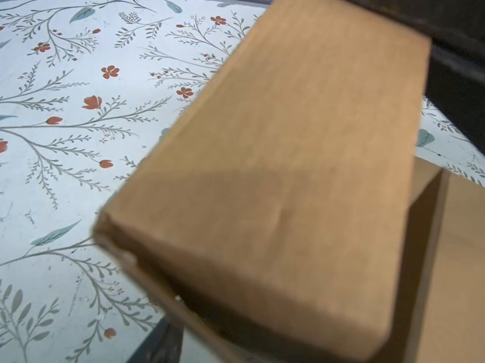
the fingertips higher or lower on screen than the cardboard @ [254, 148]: Lower.
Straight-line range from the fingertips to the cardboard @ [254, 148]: 66 mm.
